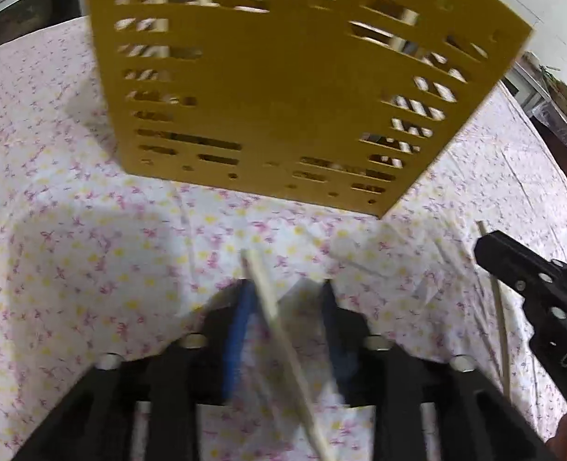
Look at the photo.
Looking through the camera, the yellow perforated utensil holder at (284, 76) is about 8 centimetres away.
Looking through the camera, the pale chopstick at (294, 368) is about 11 centimetres away.
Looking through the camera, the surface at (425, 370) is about 7 centimetres away.
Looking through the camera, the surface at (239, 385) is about 10 centimetres away.
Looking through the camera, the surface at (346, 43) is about 7 centimetres away.
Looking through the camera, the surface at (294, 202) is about 15 centimetres away.
